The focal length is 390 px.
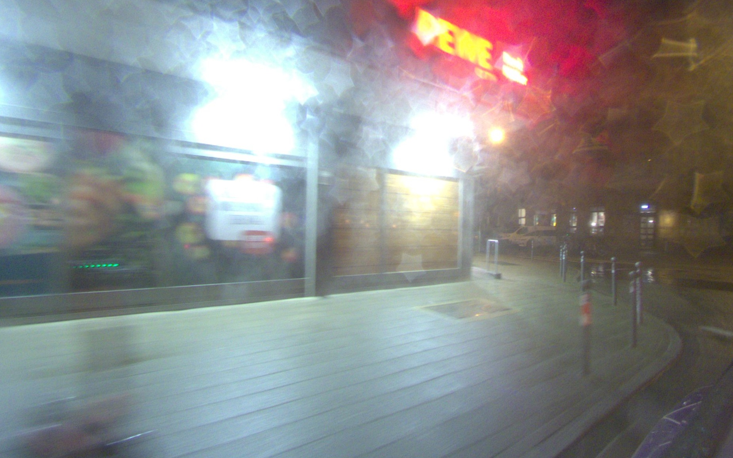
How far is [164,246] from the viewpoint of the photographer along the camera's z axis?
5.73m

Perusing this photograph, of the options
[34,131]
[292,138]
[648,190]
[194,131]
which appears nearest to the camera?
[34,131]

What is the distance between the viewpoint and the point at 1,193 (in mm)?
4711

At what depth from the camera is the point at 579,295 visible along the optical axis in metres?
8.43

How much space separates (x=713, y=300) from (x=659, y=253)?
20417mm

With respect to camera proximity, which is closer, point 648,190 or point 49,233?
point 49,233

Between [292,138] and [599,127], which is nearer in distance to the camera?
[292,138]

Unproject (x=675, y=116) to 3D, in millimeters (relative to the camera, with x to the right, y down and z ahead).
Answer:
(22444, -7893, 28604)

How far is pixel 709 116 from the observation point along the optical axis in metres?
32.8

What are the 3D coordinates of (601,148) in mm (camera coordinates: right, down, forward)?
(19412, -6448, 32582)

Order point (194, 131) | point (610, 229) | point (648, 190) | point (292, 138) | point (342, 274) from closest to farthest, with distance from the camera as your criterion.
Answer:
point (194, 131)
point (292, 138)
point (342, 274)
point (648, 190)
point (610, 229)

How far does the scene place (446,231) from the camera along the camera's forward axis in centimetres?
930

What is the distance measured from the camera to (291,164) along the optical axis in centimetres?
688

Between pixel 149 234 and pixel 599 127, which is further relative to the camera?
pixel 599 127

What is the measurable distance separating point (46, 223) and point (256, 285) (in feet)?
9.57

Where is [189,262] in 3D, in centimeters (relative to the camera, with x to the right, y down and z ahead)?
(-270, 49, 595)

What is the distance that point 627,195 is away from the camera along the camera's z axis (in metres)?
30.6

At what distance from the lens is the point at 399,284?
8.41 m

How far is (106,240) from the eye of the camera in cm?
533

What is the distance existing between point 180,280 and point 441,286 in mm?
5339

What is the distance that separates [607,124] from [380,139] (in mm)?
31768

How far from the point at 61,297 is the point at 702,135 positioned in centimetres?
4118

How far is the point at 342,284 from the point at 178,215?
3.17 meters
